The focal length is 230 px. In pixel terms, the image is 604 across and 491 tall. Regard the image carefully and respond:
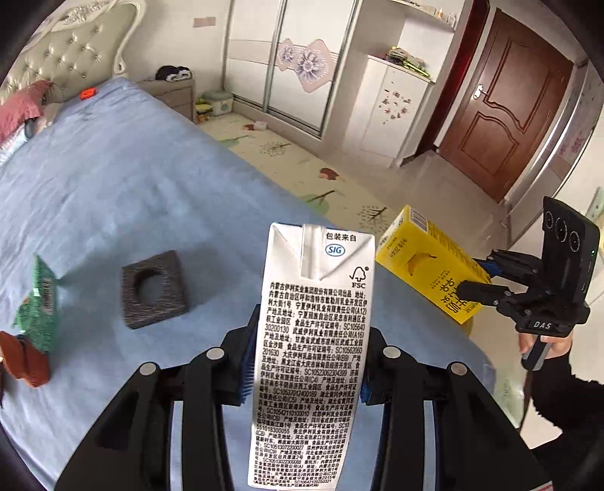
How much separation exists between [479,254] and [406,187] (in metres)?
0.680

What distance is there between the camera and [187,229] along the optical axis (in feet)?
0.818

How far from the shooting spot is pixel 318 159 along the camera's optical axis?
1.392m

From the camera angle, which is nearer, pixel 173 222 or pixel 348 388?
pixel 348 388

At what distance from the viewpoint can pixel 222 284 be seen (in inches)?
8.51

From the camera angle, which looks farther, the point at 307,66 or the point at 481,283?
the point at 307,66

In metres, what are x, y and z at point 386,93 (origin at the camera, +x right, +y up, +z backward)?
(0.505, 0.957, -1.098)

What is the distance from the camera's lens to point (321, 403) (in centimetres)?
7.3

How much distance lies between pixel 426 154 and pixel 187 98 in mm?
2222

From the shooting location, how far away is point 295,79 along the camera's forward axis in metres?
1.213

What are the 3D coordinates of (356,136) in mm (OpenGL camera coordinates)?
(358, 775, -1396)

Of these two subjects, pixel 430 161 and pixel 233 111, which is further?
pixel 430 161

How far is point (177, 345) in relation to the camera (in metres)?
0.168

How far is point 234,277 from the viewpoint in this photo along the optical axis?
22.4 centimetres

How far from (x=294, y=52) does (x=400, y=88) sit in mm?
706

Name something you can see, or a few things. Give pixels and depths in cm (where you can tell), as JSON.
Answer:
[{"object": "green snack bag", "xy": [38, 306]}, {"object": "brown wrapper", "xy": [26, 359]}, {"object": "white milk carton", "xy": [313, 340], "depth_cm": 7.7}, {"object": "blue bedspread", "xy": [113, 181], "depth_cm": 27.6}, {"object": "black foam block", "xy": [155, 289], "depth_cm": 19.4}]

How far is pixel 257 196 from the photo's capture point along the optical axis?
30.6 cm

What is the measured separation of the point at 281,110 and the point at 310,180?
2.294 ft
